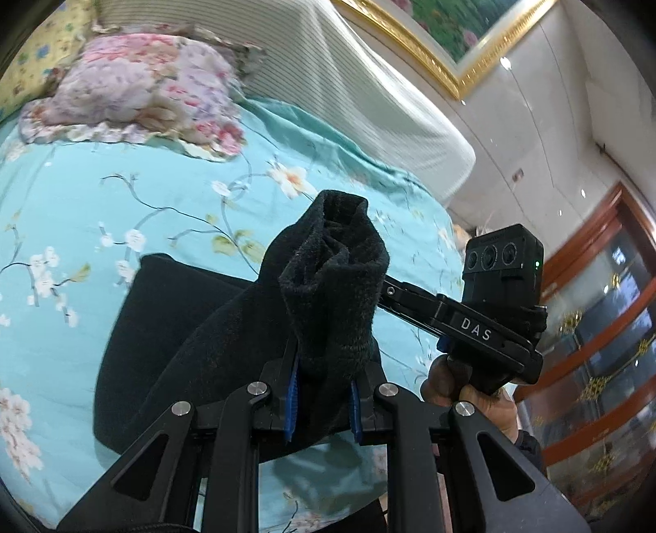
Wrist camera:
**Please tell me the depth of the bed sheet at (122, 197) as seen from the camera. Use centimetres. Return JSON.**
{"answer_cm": 23.3}

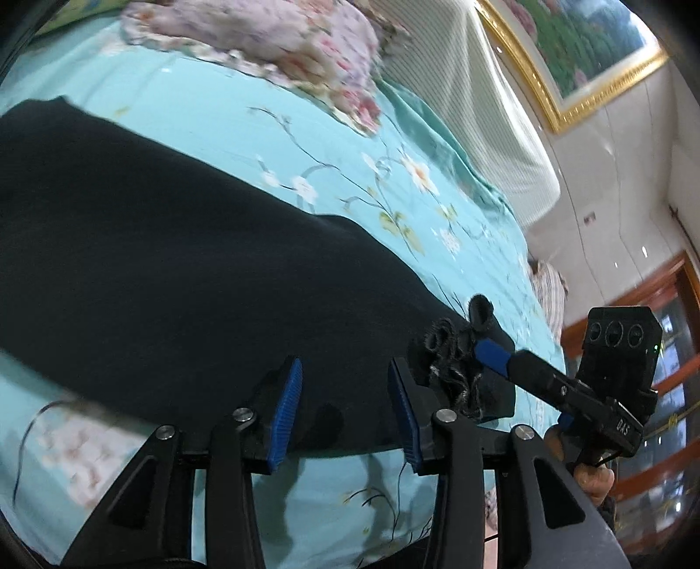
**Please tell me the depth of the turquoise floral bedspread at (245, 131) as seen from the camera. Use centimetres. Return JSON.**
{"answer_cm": 20.9}

